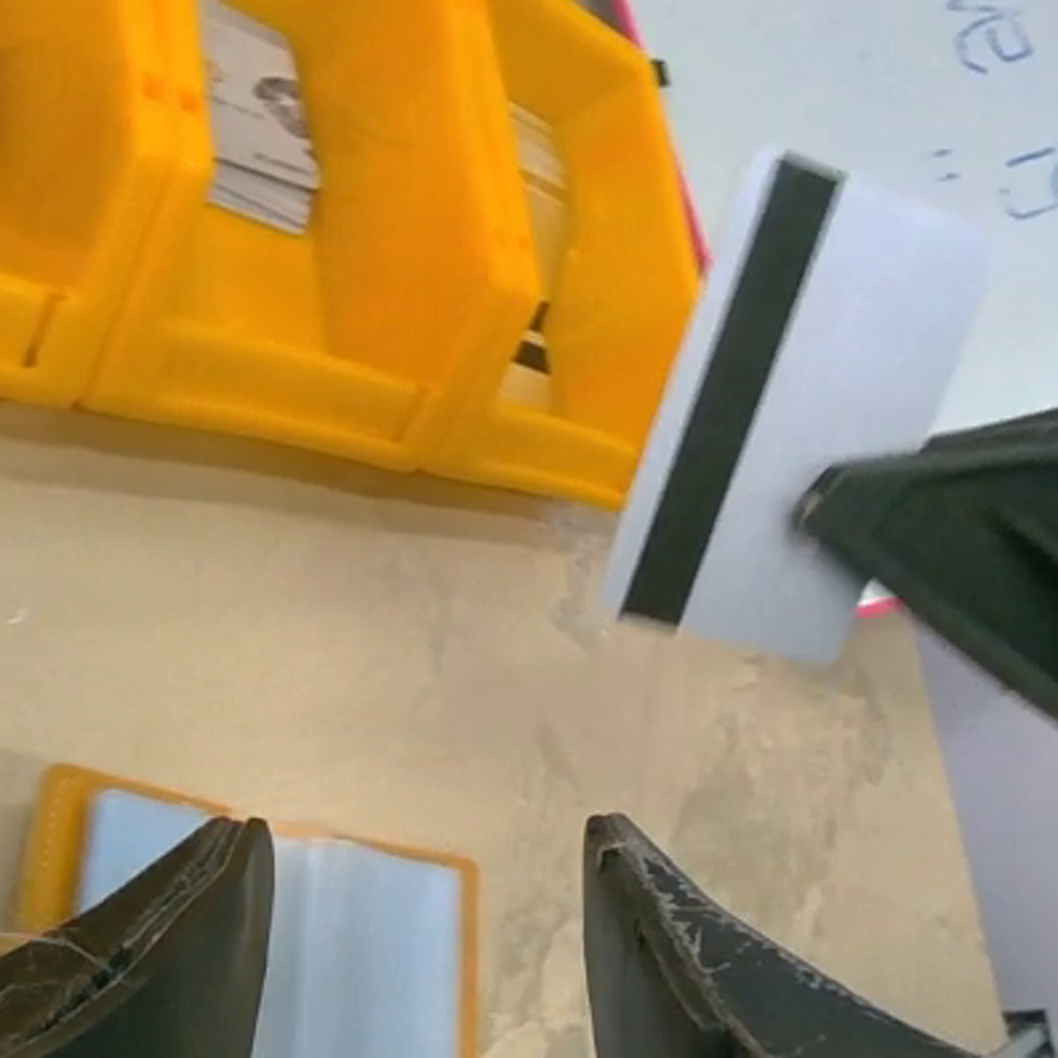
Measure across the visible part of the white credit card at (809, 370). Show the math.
True span ≈ 8.4 cm
Edge pixels: (707, 637), (880, 187)
Span in the image = √((880 − 707)² + (637 − 187)²) = 482 px
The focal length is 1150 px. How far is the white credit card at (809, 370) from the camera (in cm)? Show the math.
Distance from the camera = focal length × true span / span in the image = 1150 × 8.4 / 482 = 20.0 cm
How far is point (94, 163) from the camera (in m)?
0.261
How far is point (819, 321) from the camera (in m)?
0.200
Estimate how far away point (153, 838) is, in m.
0.278
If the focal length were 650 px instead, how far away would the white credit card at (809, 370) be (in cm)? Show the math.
Distance from the camera = focal length × true span / span in the image = 650 × 8.4 / 482 = 11.3 cm
